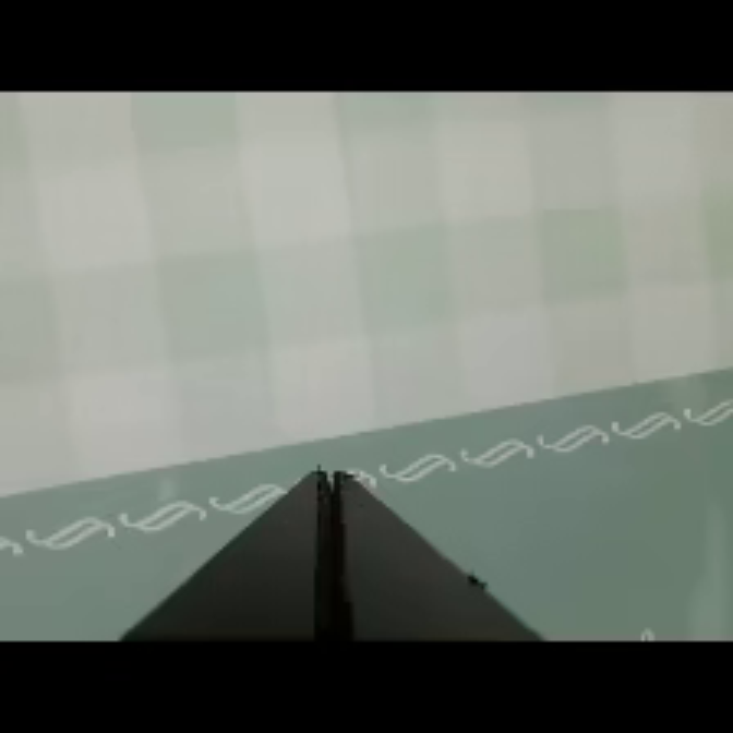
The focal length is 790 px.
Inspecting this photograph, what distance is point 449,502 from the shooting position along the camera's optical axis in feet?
1.08

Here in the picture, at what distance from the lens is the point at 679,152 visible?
339mm

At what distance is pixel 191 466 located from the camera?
0.31 meters

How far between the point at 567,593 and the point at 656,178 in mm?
184

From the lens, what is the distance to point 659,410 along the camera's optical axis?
34.5cm

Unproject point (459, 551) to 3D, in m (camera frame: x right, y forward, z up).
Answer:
(0.050, 0.331, -0.072)

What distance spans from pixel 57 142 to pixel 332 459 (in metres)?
0.16

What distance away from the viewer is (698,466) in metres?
0.35

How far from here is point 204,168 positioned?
302 millimetres

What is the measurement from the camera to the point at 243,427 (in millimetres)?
311

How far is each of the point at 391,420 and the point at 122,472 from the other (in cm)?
10.8

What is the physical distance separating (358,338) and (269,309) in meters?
0.04

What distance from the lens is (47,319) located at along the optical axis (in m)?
0.29

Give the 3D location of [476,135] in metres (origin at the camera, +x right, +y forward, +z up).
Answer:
(0.055, 0.322, 0.100)

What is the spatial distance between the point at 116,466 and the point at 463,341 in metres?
0.15

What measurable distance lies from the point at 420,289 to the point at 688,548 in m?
0.17

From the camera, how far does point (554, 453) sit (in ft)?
1.10

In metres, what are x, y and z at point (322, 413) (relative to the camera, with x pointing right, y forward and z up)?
(-0.008, 0.317, -0.014)
